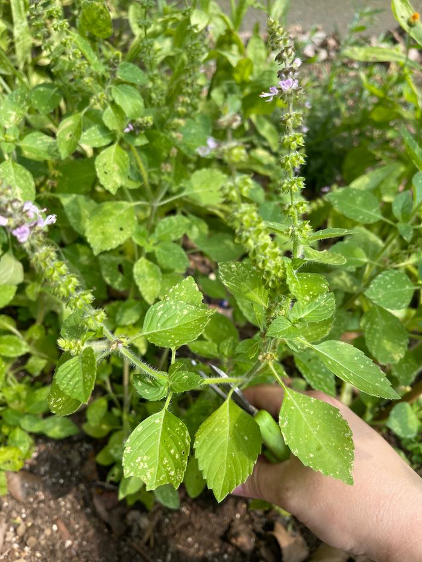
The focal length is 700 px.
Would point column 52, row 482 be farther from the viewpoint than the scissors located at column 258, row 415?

Yes.

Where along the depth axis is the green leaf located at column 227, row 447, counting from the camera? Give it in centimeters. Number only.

35.8

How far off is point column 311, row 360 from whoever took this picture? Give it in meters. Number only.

0.441

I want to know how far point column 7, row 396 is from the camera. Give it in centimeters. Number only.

47.6

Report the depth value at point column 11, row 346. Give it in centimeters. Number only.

46.1

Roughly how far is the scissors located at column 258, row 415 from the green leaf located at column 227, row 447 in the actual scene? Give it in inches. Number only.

1.4

